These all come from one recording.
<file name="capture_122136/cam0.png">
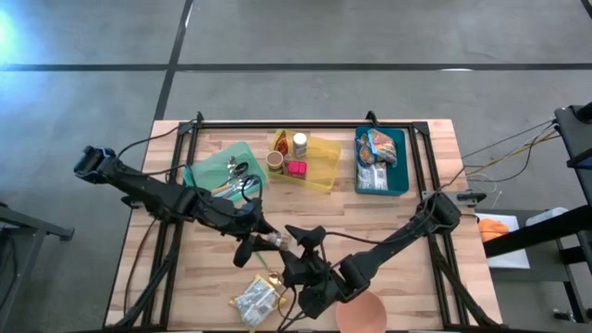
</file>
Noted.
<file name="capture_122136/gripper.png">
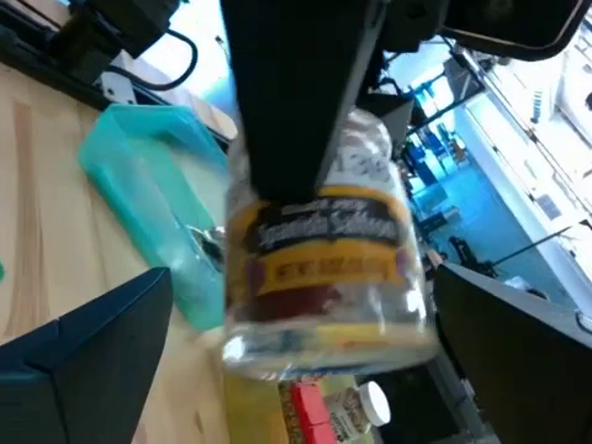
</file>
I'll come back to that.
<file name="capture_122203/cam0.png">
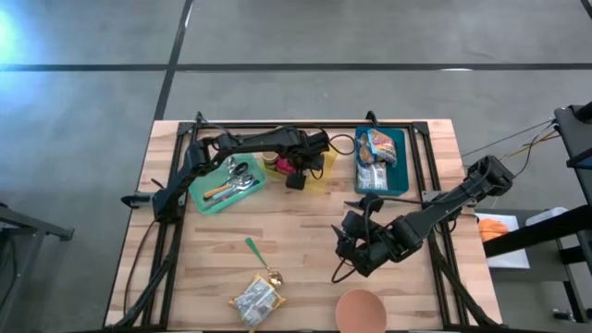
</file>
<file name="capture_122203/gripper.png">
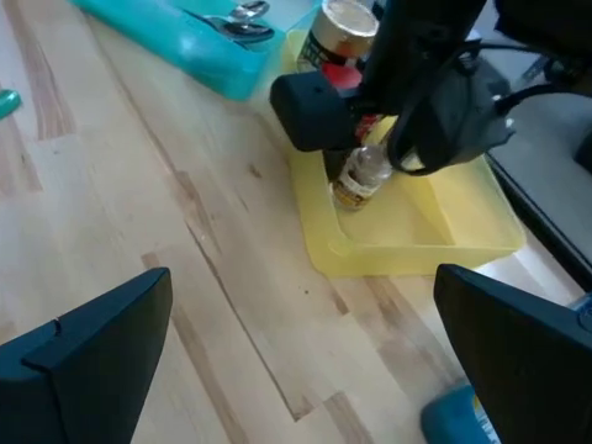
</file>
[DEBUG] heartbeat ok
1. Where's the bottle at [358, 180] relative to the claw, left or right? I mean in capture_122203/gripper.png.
right
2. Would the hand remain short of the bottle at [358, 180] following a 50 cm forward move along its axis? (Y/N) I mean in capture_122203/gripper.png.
N
